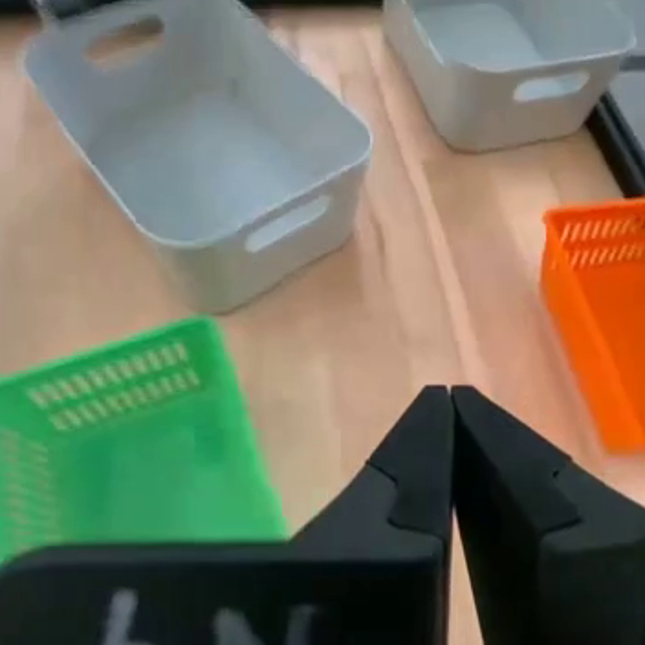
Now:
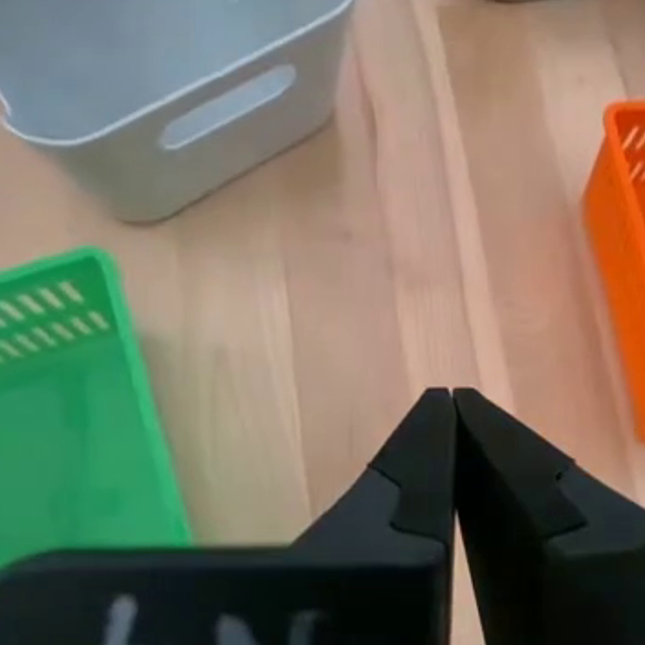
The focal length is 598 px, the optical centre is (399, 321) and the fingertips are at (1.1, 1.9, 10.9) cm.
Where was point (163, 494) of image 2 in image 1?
[254, 514]
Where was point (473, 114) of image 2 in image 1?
[455, 233]
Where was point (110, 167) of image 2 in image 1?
[214, 263]
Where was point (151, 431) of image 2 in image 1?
[239, 463]
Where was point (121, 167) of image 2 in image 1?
[220, 264]
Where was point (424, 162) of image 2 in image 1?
[421, 264]
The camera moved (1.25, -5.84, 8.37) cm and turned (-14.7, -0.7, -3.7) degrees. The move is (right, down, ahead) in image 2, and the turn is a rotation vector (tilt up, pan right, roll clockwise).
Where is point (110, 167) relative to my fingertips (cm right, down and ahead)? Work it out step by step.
Same point in image 1: (214, 263)
Lens distortion: small
Corrected for the turn = (214, 263) rotated by (14.7, 0.7, 3.7) degrees = (220, 88)
Shift in x = 220 - 110 = 110 px
Pixels from centre = 220 - 399 = -179 px
Depth = (focal length * move right - pixels from centre * move ahead) / shift = (598 * 1.25 - (-179) * 8.37) / 110 = (747.5 - (-1498.23)) / 110 = 2245.73 / 110 = 20.4 cm
Right of the camera = (x - centre x) * depth / focal length = (110 - 399) * 20.4 / 598 = -9.9 cm
Down from the camera = (y - centre y) * depth / focal length = (167 - 321) * 20.4 / 598 = -5.3 cm
Offset = (right, down, depth) - fingertips = (-9.9, -5.3, 20.4) - (1.1, 1.9, 10.9) = (-11.0, -7.2, 9.5) cm
Would the fingertips close on that exact spot? no
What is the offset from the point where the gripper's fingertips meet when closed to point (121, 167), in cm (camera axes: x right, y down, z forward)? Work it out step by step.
Same point in image 1: (220, 264)
Lens distortion: small
Corrected for the turn = (220, 264) rotated by (14.7, 0.7, 3.7) degrees = (226, 90)
Shift in x = 226 - 121 = 105 px
Pixels from centre = 226 - 399 = -173 px
Depth = (focal length * move right - pixels from centre * move ahead) / shift = (598 * 1.25 - (-173) * 8.37) / 105 = (747.5 - (-1448.01)) / 105 = 2195.51 / 105 = 20.9 cm
Right of the camera = (x - centre x) * depth / focal length = (121 - 399) * 20.9 / 598 = -9.7 cm
Down from the camera = (y - centre y) * depth / focal length = (167 - 321) * 20.9 / 598 = -5.4 cm
Offset = (right, down, depth) - fingertips = (-9.7, -5.4, 20.9) - (1.1, 1.9, 10.9) = (-10.8, -7.3, 10.0) cm
Would the fingertips close on that exact spot? no
